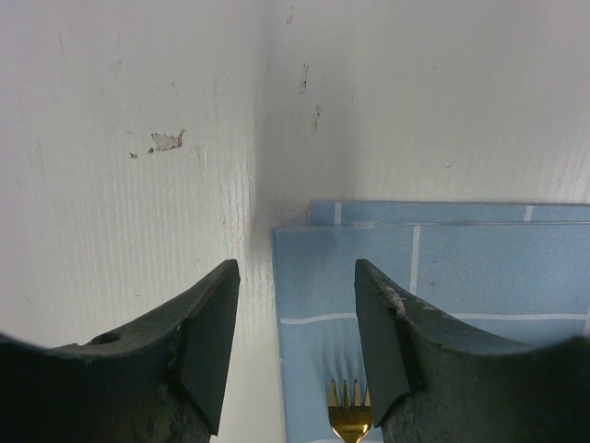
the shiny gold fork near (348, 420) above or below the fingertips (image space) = below
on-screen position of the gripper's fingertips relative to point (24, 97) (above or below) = below
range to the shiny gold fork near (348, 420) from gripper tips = 10.1 centimeters
